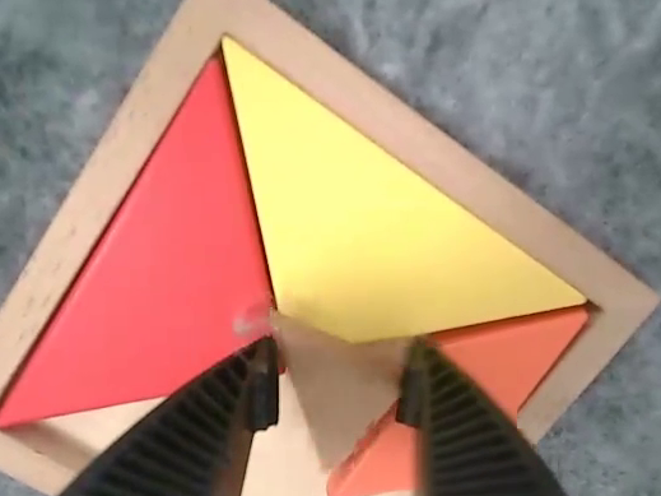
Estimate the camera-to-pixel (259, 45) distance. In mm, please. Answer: 117 millimeters
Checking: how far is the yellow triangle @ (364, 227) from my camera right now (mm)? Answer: 127 millimeters
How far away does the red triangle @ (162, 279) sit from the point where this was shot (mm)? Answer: 128 millimeters
